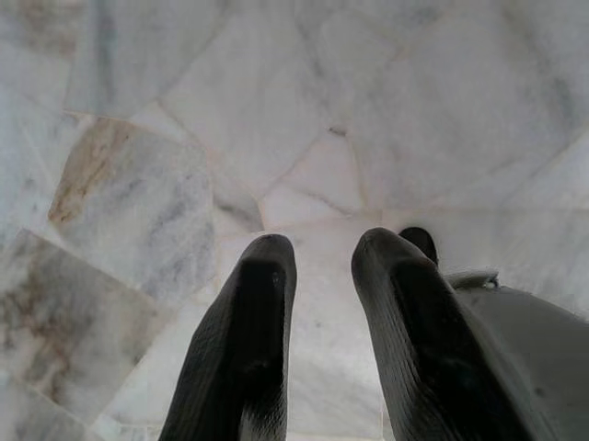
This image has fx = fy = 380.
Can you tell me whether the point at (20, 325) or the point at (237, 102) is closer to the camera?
The point at (237, 102).
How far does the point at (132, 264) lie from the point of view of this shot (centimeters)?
80.3 cm.
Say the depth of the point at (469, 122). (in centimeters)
63.8 cm.
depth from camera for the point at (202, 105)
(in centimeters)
76.8 cm.
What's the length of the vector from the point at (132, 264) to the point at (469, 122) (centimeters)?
72.2 cm.
